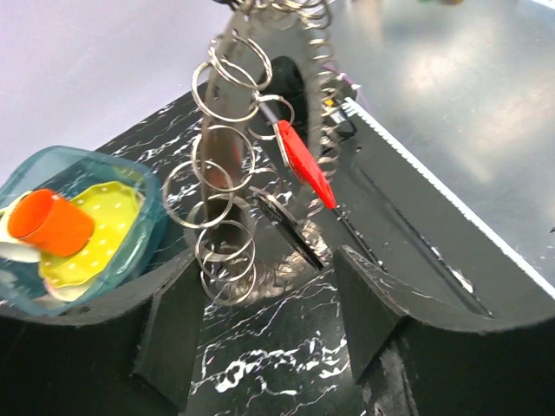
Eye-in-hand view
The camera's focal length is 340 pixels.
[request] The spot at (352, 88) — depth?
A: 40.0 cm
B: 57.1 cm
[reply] B
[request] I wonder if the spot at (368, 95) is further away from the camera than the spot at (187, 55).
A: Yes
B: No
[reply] B
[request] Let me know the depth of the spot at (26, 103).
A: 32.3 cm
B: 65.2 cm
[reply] B
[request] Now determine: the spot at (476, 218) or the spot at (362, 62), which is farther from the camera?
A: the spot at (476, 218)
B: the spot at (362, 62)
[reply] B
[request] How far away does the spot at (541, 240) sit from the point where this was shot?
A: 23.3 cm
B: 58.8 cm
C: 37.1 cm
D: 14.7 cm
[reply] C
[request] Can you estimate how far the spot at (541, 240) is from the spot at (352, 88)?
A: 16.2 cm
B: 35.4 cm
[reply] B
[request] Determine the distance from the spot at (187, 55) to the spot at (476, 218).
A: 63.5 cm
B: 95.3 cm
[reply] A
